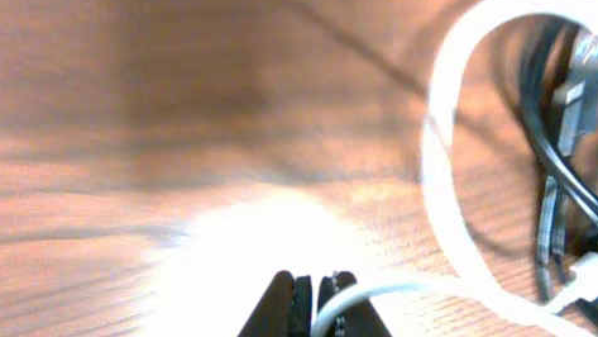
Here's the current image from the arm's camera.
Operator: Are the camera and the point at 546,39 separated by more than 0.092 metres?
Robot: yes
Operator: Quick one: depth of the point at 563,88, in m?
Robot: 0.14
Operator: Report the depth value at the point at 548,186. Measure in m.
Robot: 0.15
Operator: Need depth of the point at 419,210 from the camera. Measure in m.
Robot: 0.14
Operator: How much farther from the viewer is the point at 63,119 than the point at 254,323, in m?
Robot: 0.05
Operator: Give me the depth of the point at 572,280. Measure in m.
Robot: 0.16
